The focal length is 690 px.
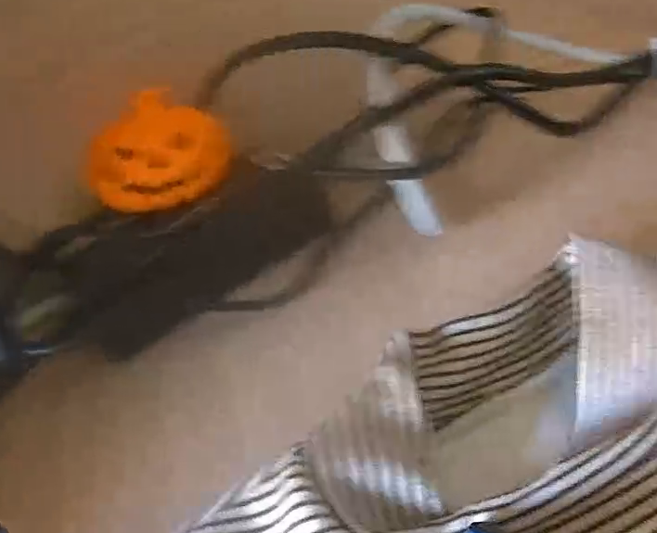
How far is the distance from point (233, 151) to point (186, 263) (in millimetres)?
65

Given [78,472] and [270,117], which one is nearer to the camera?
[78,472]

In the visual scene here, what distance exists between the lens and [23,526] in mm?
210

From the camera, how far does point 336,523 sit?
0.524ft

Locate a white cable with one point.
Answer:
(403,158)

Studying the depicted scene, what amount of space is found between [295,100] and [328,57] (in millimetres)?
25

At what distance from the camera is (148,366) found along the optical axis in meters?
0.263

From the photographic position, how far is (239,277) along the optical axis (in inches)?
11.12

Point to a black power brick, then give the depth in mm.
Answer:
(220, 249), 274 mm

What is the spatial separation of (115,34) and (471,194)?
0.550 ft

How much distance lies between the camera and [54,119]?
29.6cm

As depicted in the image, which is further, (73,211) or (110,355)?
(73,211)

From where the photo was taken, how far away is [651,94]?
31.3cm

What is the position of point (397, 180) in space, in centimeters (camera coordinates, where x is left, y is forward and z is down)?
(-2.4, 23.8, -3.0)

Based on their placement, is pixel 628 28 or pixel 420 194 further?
pixel 628 28

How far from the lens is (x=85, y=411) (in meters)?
0.253

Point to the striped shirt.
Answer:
(649, 492)

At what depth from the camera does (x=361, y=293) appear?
26.0cm

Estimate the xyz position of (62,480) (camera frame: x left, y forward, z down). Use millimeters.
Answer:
(93, 224, 75)

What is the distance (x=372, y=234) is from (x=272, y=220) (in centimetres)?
4.2
